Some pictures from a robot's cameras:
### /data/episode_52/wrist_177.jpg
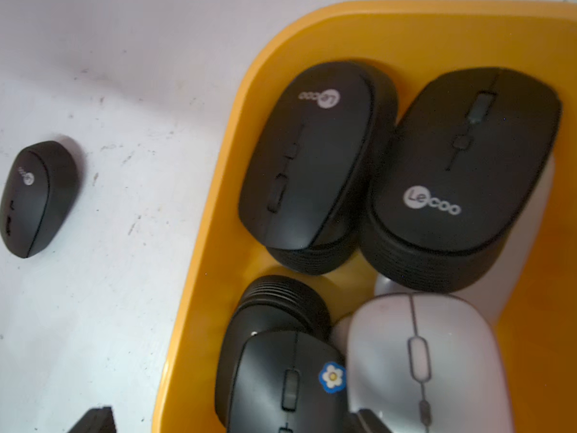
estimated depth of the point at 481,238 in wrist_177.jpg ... 5.6 in
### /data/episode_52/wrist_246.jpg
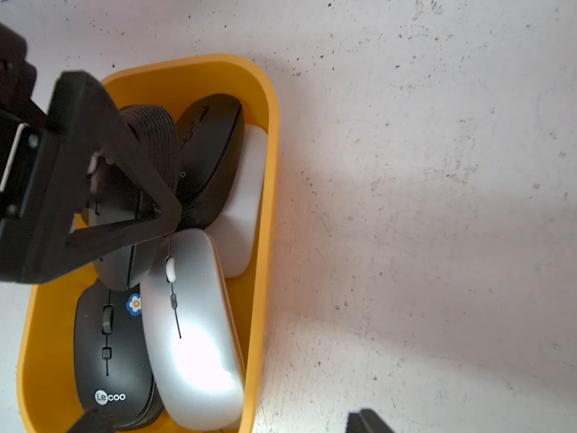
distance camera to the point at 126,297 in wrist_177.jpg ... 9.0 in
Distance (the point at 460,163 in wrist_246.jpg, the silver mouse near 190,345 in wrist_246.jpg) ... 8.1 in
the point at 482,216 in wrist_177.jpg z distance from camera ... 5.7 in
